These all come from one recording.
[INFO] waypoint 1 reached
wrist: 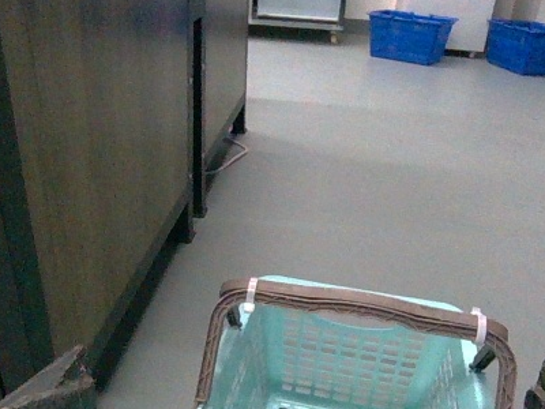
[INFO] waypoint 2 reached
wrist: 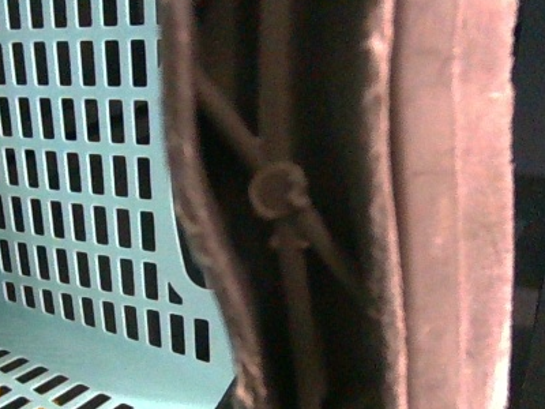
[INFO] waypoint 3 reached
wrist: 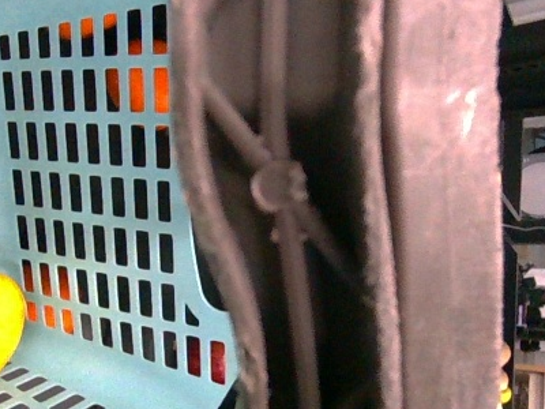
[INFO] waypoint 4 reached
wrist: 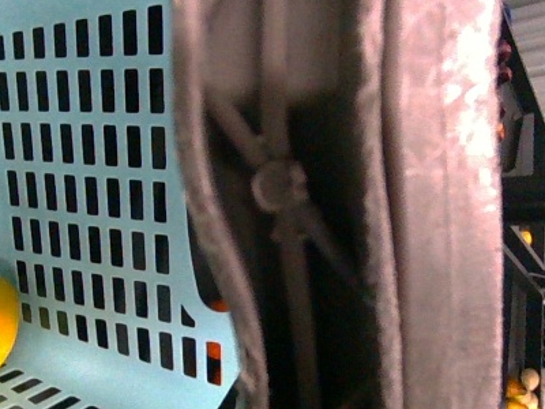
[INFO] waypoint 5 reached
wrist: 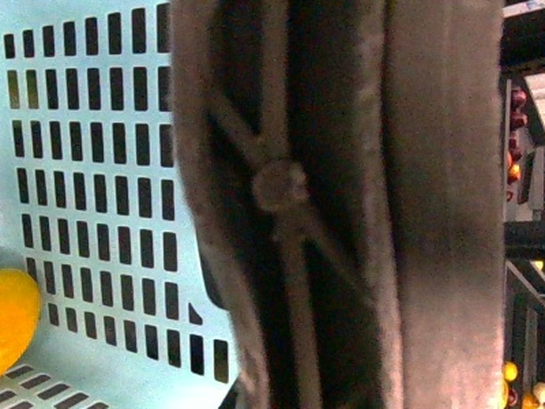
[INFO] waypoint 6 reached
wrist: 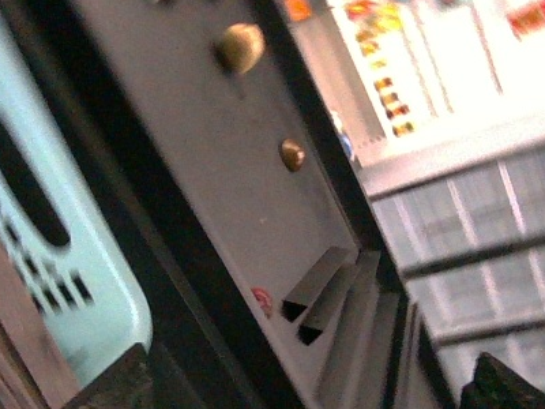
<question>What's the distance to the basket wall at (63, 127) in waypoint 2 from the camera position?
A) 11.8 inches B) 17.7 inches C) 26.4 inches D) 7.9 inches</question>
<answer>A</answer>
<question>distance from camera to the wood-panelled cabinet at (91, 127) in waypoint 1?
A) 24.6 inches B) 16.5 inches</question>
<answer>A</answer>
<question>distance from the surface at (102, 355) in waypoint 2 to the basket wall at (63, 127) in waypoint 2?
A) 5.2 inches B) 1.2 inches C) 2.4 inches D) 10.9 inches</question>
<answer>A</answer>
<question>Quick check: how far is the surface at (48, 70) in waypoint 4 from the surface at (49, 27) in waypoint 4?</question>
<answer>0.8 inches</answer>
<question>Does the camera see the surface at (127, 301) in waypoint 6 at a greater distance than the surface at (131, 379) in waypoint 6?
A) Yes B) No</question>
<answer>A</answer>
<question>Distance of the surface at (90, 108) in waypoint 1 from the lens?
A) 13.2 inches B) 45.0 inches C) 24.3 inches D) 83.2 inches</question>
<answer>C</answer>
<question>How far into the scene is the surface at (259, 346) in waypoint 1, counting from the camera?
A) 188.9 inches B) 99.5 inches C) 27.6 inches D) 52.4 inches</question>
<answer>C</answer>
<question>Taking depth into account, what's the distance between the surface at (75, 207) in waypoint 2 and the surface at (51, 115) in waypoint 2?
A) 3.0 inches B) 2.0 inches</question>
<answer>B</answer>
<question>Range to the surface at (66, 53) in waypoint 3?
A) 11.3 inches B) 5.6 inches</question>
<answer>A</answer>
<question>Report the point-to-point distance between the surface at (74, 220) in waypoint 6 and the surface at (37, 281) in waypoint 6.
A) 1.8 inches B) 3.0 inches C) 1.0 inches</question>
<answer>B</answer>
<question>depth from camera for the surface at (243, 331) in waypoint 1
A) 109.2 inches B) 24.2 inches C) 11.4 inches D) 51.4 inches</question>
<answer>B</answer>
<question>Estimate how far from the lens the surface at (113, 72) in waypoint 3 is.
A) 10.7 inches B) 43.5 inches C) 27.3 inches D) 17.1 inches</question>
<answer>A</answer>
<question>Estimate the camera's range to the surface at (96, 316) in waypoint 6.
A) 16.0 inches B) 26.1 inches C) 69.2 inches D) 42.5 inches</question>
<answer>A</answer>
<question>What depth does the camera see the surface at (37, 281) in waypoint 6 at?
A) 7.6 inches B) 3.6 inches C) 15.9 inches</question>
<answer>C</answer>
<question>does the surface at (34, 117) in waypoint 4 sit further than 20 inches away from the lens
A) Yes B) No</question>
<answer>B</answer>
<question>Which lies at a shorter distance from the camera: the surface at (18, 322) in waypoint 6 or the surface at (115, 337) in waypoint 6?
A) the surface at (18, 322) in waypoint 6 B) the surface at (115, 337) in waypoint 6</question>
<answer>A</answer>
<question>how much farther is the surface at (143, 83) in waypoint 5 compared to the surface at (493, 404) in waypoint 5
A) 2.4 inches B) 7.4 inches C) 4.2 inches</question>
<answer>B</answer>
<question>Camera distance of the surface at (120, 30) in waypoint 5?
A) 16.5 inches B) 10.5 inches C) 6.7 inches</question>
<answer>B</answer>
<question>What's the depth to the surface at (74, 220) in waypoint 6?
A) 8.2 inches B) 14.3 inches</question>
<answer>B</answer>
